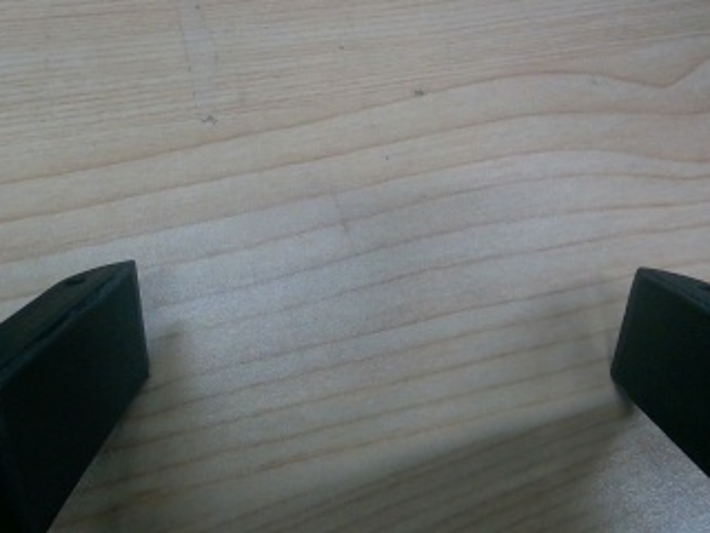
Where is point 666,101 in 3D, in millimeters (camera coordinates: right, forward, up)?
(85, 134, 45)

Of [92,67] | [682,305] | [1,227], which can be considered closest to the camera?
[682,305]

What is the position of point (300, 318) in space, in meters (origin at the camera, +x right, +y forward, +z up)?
(-0.012, 0.104, -0.011)

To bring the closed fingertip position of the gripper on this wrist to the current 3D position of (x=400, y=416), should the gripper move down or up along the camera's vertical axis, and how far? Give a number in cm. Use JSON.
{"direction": "down", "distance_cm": 2.2}

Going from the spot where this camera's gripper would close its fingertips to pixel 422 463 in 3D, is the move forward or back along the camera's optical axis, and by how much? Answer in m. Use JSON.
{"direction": "back", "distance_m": 0.021}

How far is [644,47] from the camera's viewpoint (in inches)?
5.57

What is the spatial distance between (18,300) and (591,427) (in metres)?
0.123

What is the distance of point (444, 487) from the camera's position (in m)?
0.091

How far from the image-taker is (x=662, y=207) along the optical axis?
0.120 meters

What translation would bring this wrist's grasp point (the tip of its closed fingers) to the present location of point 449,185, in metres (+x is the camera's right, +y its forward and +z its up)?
(0.018, 0.006, 0.027)

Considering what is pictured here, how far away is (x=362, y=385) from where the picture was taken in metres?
0.099

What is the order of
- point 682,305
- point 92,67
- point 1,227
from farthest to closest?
point 92,67 > point 1,227 > point 682,305

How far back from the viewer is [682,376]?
76 millimetres

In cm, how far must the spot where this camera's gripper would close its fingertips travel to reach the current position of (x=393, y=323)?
1.1

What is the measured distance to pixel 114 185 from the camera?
0.115m

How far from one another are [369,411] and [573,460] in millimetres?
40

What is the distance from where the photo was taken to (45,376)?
59 mm

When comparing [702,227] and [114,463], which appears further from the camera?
[702,227]

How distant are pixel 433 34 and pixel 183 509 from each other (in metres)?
0.136

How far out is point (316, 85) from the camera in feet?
0.428

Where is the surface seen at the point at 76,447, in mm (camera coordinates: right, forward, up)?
(-39, 65, -25)

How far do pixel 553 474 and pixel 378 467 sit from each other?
3.4 cm

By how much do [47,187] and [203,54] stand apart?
0.182 feet

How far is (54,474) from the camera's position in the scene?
0.061 meters

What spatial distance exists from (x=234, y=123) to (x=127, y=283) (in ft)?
0.203
